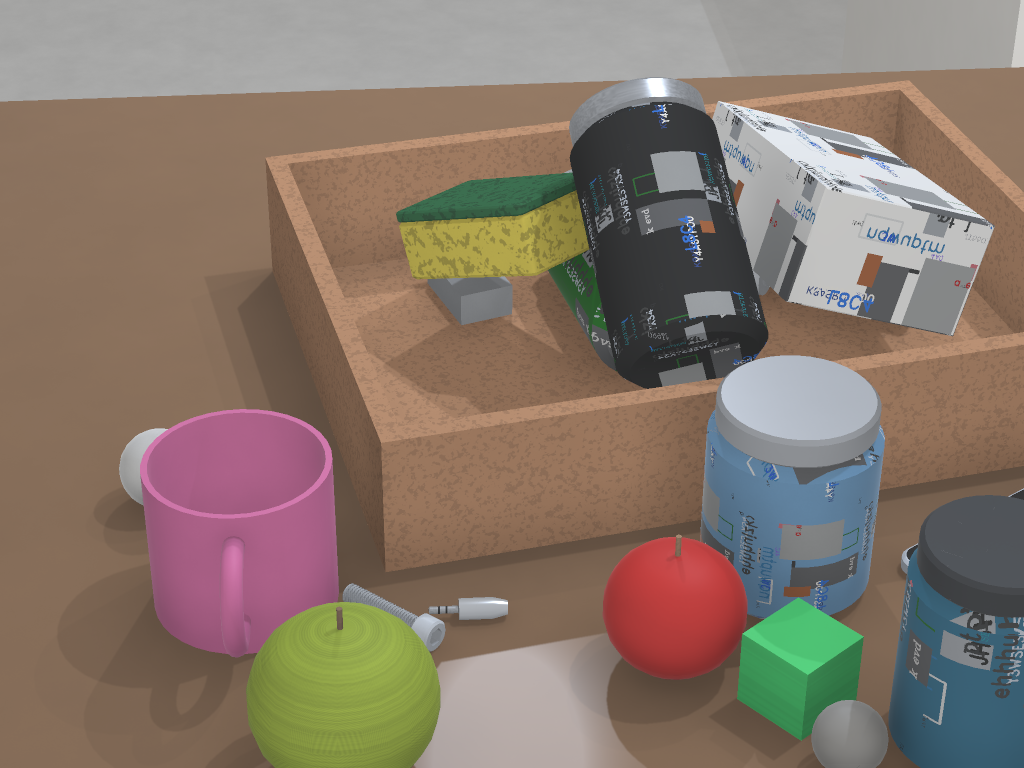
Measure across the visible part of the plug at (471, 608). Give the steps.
Physical size ≈ 3.6 cm
Edge pixels: (429, 610), (507, 607)
Apparent size = √((507 − 429)² + (610 − 607)²) = 78 px
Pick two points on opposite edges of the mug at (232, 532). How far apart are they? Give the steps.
Physical size ≈ 8.4 cm
Edge pixels: (148, 542), (335, 522)
Apparent size = √((335 − 148)² + (542 − 522)²) = 188 px
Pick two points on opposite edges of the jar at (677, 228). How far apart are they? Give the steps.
Physical size ≈ 7.7 cm
Edge pixels: (589, 248), (738, 215)
Apparent size = √((738 − 589)² + (248 − 215)²) = 153 px
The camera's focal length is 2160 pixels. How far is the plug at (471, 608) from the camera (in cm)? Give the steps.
Distance from the camera = focal length × physical size / apparent size = 2160 × 3.6 / 78 = 99.7 cm
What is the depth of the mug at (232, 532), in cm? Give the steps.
Distance from the camera = focal length × physical size / apparent size = 2160 × 8.4 / 188 = 96.5 cm
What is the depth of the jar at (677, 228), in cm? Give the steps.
Distance from the camera = focal length × physical size / apparent size = 2160 × 7.7 / 153 = 108.7 cm
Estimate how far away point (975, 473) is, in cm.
110.3
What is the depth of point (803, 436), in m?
0.948
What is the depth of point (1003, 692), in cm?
87.3
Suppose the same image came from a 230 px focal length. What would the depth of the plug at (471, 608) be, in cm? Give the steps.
Distance from the camera = focal length × physical size / apparent size = 230 × 3.6 / 78 = 10.6 cm
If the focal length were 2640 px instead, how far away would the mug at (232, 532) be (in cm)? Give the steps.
Distance from the camera = focal length × physical size / apparent size = 2640 × 8.4 / 188 = 118.0 cm
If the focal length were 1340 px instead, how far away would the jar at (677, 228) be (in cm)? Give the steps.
Distance from the camera = focal length × physical size / apparent size = 1340 × 7.7 / 153 = 67.4 cm
